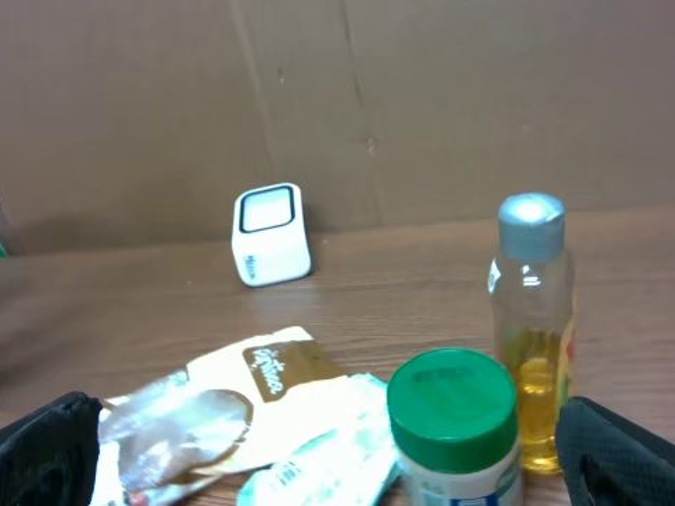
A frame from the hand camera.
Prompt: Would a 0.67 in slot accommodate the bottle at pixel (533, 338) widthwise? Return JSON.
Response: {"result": false}

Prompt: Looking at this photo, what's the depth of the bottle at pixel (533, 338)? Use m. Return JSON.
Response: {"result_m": 0.231}

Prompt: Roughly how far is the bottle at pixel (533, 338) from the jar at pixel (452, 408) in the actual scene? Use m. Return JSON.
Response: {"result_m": 0.056}

